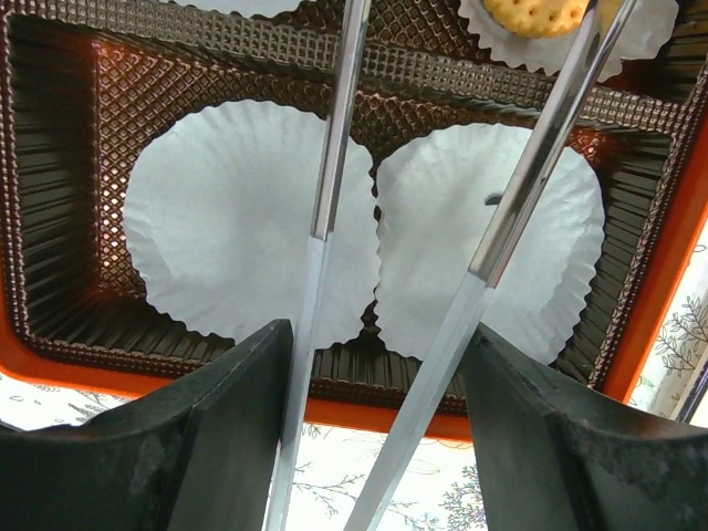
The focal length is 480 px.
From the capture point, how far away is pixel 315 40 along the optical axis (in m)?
0.130

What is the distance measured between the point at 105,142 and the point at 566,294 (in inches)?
6.76

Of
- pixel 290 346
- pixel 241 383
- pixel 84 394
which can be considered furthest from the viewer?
pixel 84 394

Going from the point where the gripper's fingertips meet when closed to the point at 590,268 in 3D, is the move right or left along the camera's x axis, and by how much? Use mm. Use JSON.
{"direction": "right", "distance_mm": 75}

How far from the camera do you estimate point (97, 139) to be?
0.562 ft

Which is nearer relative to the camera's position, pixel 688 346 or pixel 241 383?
pixel 241 383

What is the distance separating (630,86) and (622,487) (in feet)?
0.461

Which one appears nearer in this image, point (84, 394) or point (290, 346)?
point (290, 346)

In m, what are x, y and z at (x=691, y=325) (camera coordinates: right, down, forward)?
(0.148, 0.027, 0.201)

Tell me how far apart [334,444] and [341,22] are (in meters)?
0.179

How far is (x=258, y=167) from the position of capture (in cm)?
15.9

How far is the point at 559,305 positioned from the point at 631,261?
32 millimetres

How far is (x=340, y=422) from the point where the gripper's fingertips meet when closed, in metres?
0.038

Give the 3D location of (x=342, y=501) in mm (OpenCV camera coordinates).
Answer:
(-6, 119, 239)

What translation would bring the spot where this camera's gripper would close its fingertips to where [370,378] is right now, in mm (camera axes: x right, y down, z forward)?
(-1, 20, 21)

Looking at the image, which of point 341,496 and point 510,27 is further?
point 341,496

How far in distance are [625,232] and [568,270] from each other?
0.078 ft

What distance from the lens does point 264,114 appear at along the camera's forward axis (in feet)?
0.507

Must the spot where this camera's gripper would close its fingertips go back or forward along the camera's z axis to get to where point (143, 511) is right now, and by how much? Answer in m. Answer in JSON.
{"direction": "back", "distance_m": 0.088}

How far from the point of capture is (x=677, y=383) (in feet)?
0.693

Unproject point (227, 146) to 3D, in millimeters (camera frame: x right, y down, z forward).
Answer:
(-41, -39, 158)

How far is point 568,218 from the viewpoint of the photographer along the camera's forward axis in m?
0.159

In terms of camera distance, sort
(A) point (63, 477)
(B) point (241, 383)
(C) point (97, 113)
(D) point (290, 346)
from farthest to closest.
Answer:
(C) point (97, 113) > (D) point (290, 346) > (B) point (241, 383) > (A) point (63, 477)

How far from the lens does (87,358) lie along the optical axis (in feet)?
0.530

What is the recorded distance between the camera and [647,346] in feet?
0.451

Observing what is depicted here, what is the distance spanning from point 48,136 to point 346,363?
121 millimetres

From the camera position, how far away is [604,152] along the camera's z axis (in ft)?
0.532
